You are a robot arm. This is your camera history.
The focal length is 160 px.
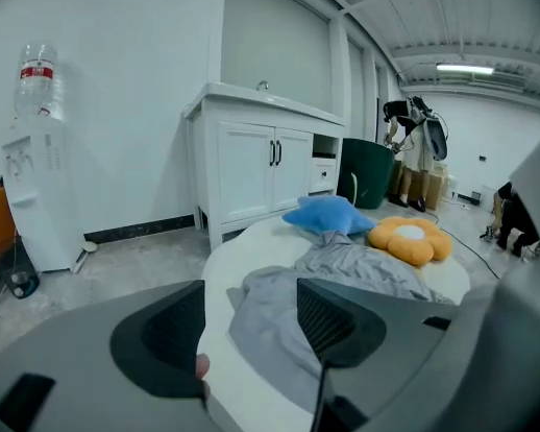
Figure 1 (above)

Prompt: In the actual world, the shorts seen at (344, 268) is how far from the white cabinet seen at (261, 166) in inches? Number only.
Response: 21.2

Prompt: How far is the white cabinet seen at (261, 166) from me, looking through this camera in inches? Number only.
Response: 27.8

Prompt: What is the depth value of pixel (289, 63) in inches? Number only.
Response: 45.4

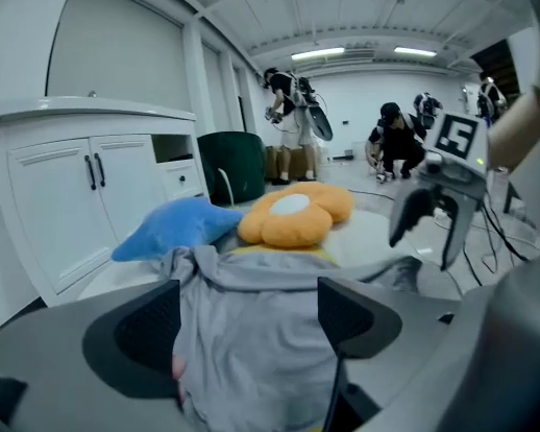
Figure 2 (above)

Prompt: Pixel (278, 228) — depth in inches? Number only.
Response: 12.9

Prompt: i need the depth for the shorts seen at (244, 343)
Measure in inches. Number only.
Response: 5.6

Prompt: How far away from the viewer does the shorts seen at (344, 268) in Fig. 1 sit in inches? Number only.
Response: 15.3

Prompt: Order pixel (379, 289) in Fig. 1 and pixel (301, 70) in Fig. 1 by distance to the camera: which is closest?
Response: pixel (379, 289) in Fig. 1

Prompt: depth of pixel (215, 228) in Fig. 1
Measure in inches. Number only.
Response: 26.7

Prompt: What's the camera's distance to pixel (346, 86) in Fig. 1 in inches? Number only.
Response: 61.2

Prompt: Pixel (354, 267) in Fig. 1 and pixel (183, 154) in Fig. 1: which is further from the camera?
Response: pixel (183, 154) in Fig. 1

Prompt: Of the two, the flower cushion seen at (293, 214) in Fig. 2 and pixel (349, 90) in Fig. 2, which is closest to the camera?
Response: flower cushion seen at (293, 214) in Fig. 2

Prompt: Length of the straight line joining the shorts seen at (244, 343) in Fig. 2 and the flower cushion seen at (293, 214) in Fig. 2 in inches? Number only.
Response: 10.1

